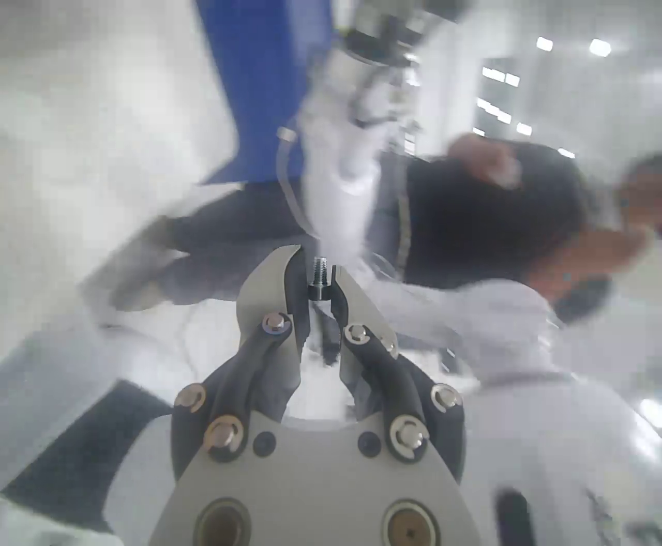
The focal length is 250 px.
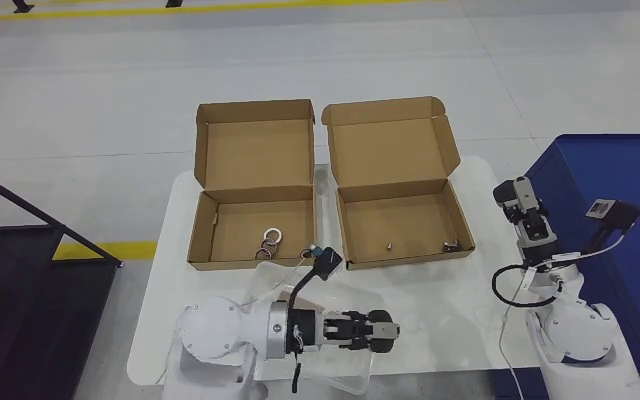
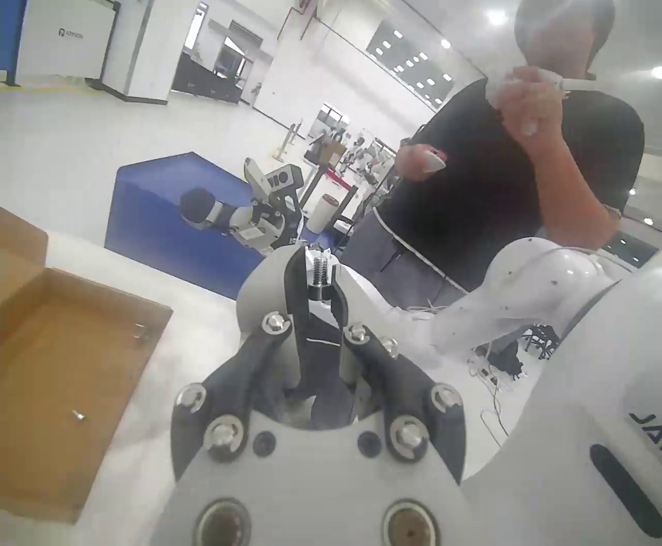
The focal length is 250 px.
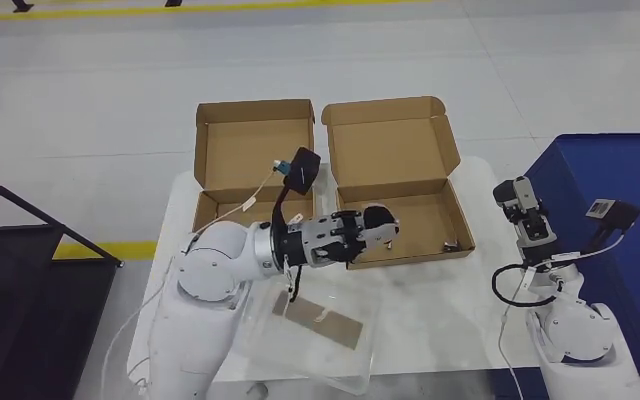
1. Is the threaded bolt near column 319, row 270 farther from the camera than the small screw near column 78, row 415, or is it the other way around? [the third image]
the small screw
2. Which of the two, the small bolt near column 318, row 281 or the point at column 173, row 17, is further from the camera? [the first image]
the point at column 173, row 17
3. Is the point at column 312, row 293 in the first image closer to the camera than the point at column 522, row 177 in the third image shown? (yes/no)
yes
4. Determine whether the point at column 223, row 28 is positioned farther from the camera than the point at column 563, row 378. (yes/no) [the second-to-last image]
yes
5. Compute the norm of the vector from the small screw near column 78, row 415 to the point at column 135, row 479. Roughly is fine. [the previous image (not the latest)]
12 cm
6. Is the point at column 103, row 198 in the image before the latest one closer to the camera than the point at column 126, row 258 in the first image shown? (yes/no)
no
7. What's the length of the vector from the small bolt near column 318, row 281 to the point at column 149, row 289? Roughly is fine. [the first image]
29 cm
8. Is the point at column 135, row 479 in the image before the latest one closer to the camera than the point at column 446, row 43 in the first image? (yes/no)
yes
